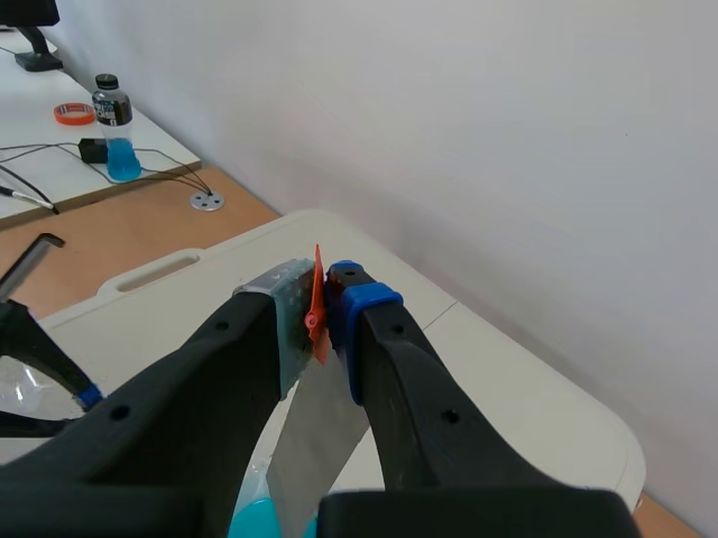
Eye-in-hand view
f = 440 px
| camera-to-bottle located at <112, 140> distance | 0.934 metres. |
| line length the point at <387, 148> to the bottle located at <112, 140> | 0.618 metres. |
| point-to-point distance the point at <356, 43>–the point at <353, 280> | 0.675 metres. |
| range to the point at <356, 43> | 0.686 metres. |
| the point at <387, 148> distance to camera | 0.735 metres. |
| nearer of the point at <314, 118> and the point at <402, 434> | The point at <402, 434>. |
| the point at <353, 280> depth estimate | 0.112 metres. |
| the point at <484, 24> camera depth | 0.552 metres. |
